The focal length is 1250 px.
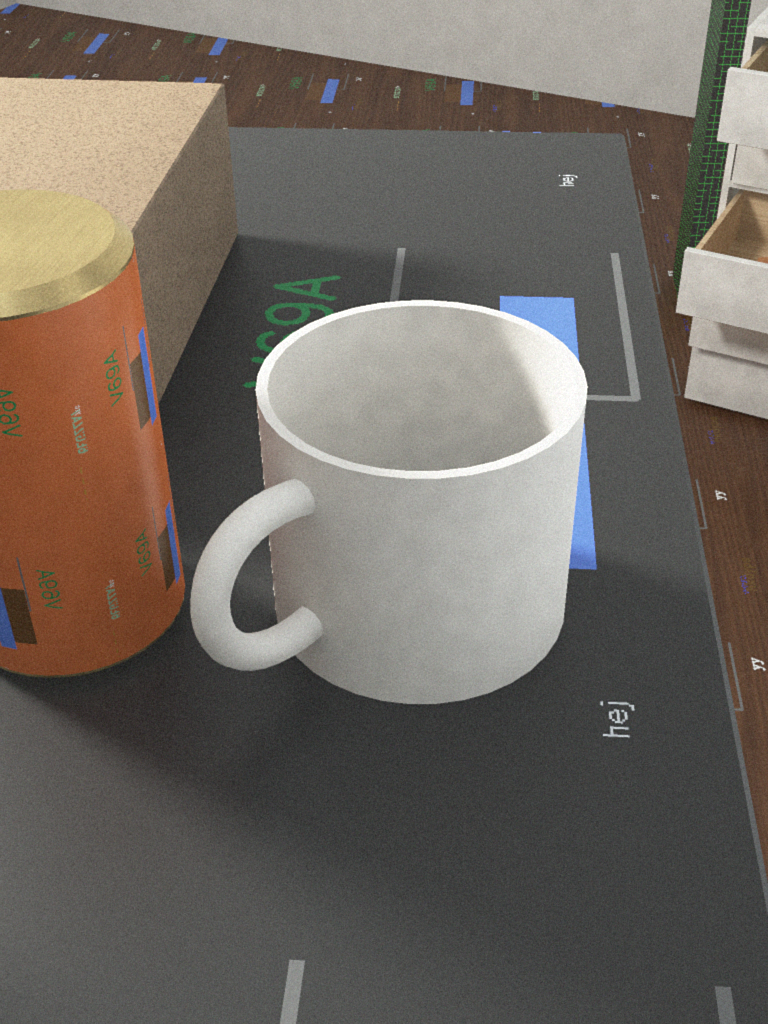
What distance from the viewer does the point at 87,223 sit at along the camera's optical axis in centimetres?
31.1

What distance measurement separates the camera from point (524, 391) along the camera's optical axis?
0.367 metres

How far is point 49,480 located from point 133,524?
31mm

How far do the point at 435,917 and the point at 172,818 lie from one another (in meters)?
0.072

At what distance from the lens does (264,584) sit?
388mm

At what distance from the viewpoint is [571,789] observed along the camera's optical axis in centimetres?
32.3

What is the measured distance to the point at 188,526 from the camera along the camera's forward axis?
411 mm

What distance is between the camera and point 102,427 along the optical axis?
1.023 feet

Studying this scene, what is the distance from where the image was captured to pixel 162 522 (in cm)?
34.9

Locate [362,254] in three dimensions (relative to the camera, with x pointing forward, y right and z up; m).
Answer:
(0.564, -0.010, 0.116)

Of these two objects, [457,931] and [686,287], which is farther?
[686,287]

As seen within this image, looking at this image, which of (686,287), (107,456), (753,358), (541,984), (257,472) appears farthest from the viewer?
(753,358)

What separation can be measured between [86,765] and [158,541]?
63 mm

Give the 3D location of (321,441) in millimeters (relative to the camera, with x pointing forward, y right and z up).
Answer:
(381, -19, 21)

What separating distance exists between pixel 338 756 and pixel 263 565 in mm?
83

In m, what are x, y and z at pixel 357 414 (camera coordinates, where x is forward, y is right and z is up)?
(0.384, -0.008, 0.030)

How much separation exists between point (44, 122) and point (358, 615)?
0.284 meters

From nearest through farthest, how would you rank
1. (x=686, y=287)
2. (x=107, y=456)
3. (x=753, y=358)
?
(x=107, y=456) < (x=686, y=287) < (x=753, y=358)

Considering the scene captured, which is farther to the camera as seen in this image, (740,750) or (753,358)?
(753,358)

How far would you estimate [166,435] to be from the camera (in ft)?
1.485

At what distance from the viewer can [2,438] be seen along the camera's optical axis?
0.301 metres

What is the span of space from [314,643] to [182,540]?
0.077m

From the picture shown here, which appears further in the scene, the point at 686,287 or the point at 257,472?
the point at 686,287
